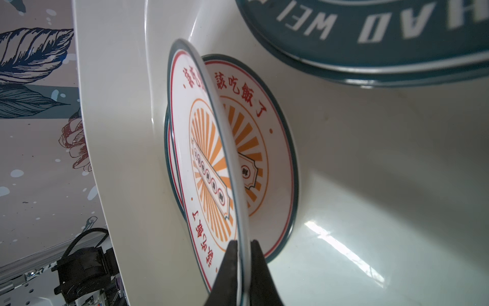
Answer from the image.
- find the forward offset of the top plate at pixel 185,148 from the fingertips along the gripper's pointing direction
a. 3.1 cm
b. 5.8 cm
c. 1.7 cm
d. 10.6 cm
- d. 10.6 cm
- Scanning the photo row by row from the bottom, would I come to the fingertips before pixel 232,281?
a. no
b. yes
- a. no
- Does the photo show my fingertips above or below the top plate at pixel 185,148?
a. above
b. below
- b. below
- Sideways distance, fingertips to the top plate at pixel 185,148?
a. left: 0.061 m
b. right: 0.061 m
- a. left: 0.061 m
